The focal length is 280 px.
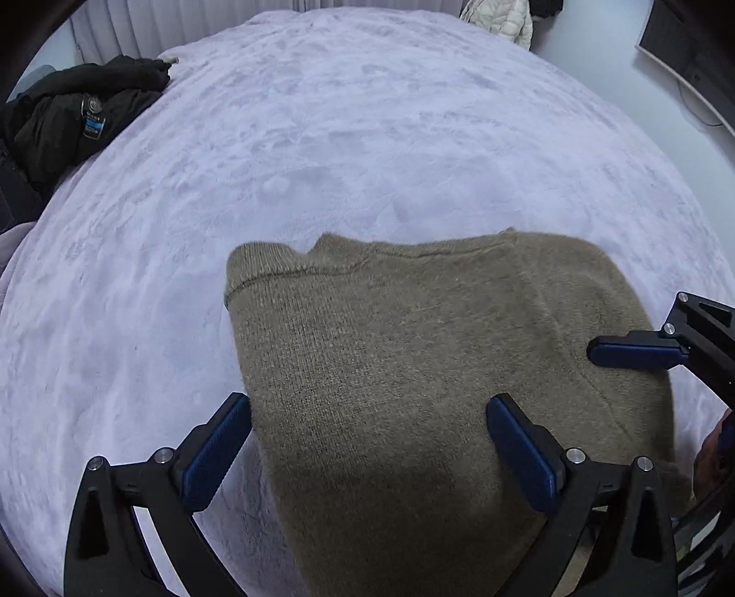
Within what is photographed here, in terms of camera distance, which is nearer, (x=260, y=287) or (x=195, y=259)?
(x=260, y=287)

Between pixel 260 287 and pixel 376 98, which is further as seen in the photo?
pixel 376 98

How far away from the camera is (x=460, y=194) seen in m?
0.190

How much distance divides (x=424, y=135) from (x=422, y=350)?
213mm

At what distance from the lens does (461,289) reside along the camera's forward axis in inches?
5.07

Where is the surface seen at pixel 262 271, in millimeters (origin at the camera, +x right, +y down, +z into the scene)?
(-51, -20, 126)

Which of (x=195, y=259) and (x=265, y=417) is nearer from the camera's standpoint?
(x=265, y=417)

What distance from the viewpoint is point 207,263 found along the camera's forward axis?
0.163 meters

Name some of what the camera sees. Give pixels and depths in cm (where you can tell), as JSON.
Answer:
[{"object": "pale lilac plush blanket", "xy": [367, 137], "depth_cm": 21.9}, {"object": "folded olive-brown knitted sweater", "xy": [437, 367], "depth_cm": 11.1}, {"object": "cream quilted jacket", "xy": [500, 18]}]

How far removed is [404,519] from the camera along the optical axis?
3.29 inches

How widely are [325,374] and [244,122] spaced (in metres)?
0.281

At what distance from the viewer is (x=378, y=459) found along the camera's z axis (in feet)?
0.304

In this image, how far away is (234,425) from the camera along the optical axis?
0.289ft

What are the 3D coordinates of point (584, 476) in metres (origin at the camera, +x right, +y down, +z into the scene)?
(0.058, 0.044, 0.050)

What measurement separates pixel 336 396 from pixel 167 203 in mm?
222

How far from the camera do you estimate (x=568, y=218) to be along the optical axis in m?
0.186

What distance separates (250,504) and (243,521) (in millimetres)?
11

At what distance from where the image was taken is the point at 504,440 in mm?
86
